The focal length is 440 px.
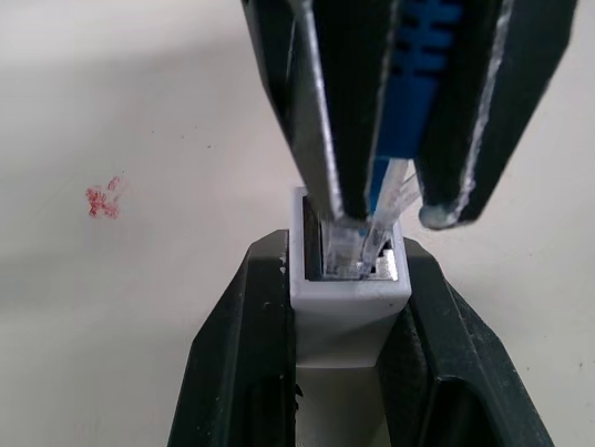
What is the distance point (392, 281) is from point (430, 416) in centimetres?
2.0

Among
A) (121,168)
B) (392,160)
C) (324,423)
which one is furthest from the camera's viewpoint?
(121,168)

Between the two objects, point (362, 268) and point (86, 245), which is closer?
point (362, 268)

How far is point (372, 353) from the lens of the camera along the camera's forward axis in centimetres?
8.3

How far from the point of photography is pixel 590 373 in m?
0.096

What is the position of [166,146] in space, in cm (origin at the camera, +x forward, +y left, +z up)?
(12.6, 3.8, 2.2)

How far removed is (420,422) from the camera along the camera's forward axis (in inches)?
2.53

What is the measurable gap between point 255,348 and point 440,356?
2.6 cm

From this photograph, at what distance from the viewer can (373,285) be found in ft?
0.226

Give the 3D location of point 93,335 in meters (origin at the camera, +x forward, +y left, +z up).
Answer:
(0.099, 0.047, -0.026)

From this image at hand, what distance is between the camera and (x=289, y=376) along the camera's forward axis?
0.062m

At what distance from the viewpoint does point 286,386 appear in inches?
2.39

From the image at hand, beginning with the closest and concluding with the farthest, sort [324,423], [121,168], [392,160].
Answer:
[392,160]
[324,423]
[121,168]

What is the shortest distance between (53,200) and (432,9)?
0.108m

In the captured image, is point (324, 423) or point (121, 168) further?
point (121, 168)

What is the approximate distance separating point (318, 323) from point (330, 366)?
1.8cm

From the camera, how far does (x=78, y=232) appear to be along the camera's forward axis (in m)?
0.113

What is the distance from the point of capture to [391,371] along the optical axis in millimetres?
75

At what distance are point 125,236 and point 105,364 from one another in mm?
33

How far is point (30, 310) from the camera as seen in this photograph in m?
0.101

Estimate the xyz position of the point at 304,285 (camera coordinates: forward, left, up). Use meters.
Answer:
(0.069, -0.001, -0.010)

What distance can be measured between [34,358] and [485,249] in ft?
0.356

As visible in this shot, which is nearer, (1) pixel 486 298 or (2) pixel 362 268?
(2) pixel 362 268
